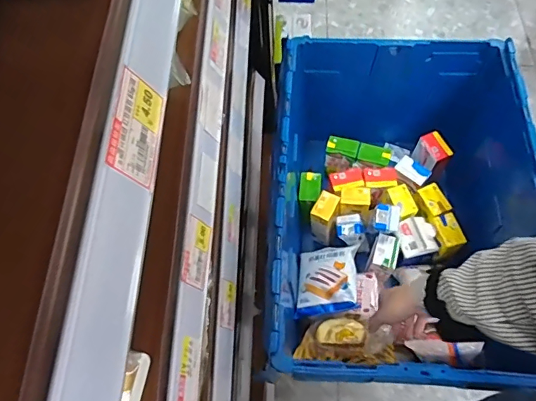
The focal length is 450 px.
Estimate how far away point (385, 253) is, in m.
0.82
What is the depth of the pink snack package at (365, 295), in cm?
81.3
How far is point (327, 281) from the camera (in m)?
0.83
